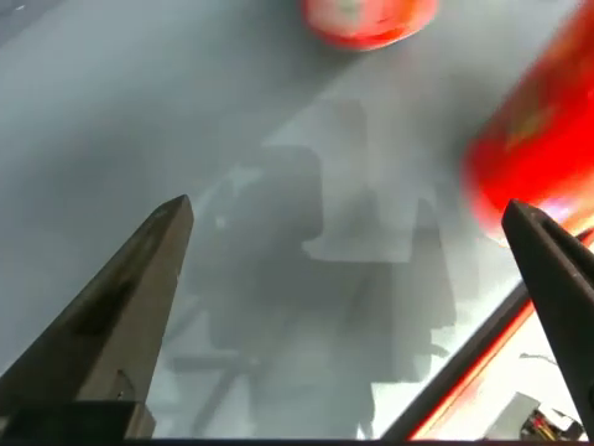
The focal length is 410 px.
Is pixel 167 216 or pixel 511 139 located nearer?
pixel 167 216

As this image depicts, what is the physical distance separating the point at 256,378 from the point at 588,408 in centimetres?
12.8

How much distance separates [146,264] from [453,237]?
140mm

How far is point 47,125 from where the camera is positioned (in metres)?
0.228

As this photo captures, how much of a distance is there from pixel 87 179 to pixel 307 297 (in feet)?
0.428

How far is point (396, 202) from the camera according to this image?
194 mm

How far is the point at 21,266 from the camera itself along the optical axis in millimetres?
206

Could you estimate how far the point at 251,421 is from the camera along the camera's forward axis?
17.3 cm

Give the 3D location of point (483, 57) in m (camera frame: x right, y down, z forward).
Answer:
(0.100, -0.088, 0.211)

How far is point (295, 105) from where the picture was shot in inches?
8.47

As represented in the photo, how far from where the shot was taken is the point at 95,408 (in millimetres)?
65

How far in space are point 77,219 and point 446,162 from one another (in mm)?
187

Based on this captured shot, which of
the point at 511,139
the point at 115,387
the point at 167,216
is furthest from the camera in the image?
the point at 511,139

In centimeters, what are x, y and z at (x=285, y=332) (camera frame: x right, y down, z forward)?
(-0.5, 5.0, 18.2)

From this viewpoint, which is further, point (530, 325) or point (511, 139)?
point (530, 325)

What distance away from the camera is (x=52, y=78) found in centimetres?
23.6

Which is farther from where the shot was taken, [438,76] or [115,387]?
[438,76]

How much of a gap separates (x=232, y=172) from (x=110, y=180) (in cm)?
6.3

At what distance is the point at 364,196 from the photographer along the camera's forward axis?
0.645 feet

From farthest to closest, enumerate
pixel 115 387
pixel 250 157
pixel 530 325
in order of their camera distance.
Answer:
pixel 250 157 → pixel 530 325 → pixel 115 387

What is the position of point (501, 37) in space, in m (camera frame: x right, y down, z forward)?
(0.111, -0.100, 0.213)

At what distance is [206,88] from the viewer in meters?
0.224

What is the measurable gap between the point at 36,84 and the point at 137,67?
58 mm
